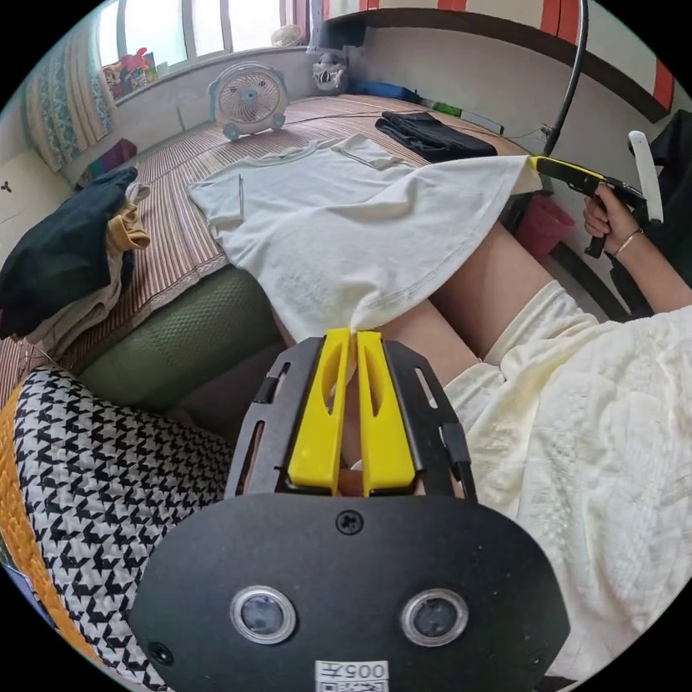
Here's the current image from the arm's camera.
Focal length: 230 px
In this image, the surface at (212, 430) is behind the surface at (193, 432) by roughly 112mm.
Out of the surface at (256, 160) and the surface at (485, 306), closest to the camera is the surface at (485, 306).
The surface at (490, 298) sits 275mm from the camera.
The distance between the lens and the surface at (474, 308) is 287mm.
